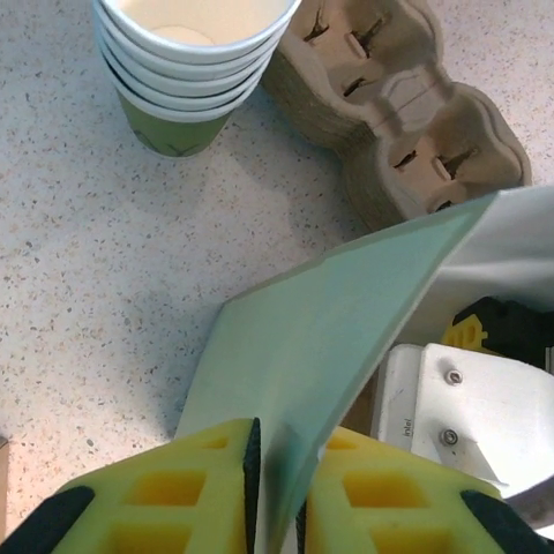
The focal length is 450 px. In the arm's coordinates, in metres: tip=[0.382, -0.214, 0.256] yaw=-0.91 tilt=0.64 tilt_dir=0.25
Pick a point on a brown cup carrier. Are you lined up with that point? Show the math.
Brown cup carrier: pixel (356, 75)
Going straight down, the gripper lands at: (183, 358)
Offset right in the image ≈ 0.111 m
Offset up in the image ≈ 0.200 m
Image right, in the arm's axes = (cos(yaw), sin(yaw)) = (cos(-0.91), sin(-0.91)) = (0.614, -0.790)
Image up, in the arm's axes = (-sin(yaw), cos(yaw)) = (0.790, 0.614)
Move = offset right · image right + offset up · image up = 0.111 · (0.614, -0.790) + 0.200 · (0.790, 0.614) = (0.226, 0.035) m
Target = tip + move = (0.382, -0.214) + (0.226, 0.035) = (0.608, -0.179) m
Length of the move = √(0.226² + 0.035²) = 0.229 m
Lined up (within 0.02 m)? 0.229 ≥ 0.02, so no
